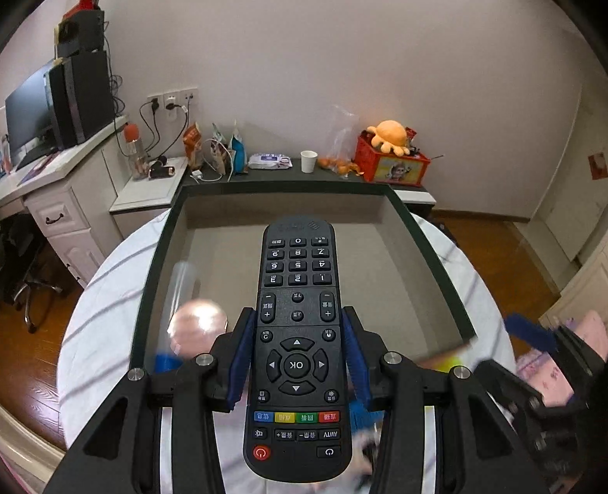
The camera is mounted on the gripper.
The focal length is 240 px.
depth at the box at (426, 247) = 24.3 cm
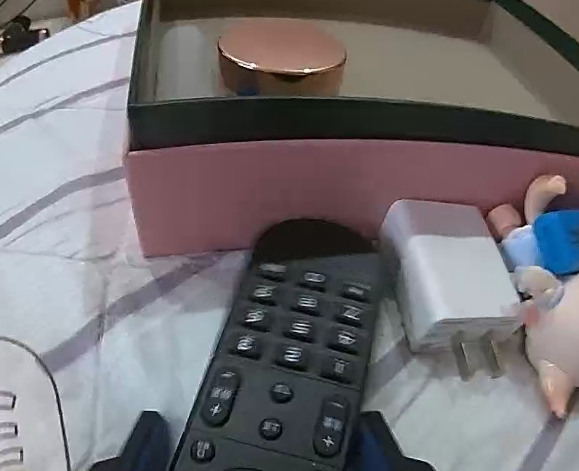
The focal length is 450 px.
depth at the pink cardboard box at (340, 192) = 14.8 cm
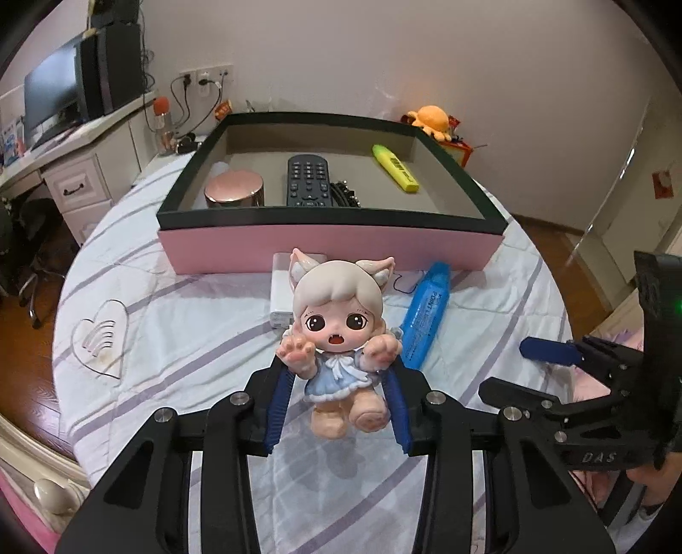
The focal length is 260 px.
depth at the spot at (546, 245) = 165.6 cm
